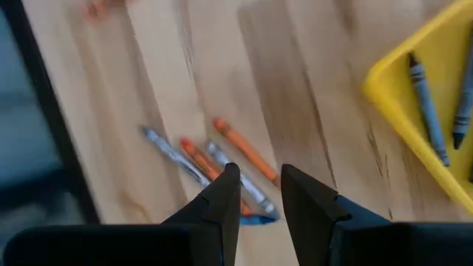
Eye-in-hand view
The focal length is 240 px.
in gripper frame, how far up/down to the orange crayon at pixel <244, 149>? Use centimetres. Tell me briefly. Move 2.8 centimetres down.
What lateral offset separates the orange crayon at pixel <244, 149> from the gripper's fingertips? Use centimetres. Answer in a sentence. The sideways correction needed to align the end effector with the orange crayon at pixel <244, 149> is 0.8 centimetres to the left.
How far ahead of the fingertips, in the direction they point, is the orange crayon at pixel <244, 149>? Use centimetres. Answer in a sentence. Depth-wise, along the approach, the orange crayon at pixel <244, 149> lies in front of the fingers by 8.8 centimetres.
